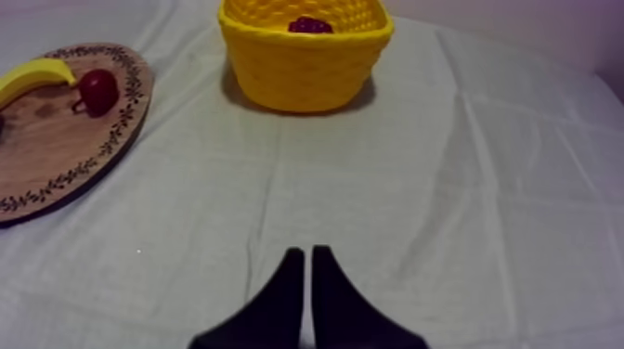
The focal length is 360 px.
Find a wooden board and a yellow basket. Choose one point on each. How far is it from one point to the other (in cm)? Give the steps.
Wooden board: at (63, 147), depth ≈ 31.2 cm
Yellow basket: at (302, 71), depth ≈ 33.0 cm
Offset in the image plane ≈ 26.5 cm
Depth offset = 33.0 − 31.2 = 1.8 cm
Total distance = √(offset in the image plane² + depth offset²) = √(26.5² + 1.8²) = 26.6 cm
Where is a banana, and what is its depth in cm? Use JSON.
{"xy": [42, 71], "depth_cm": 35.2}
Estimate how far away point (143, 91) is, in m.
0.366
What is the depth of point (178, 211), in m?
0.290
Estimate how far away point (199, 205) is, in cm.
29.7
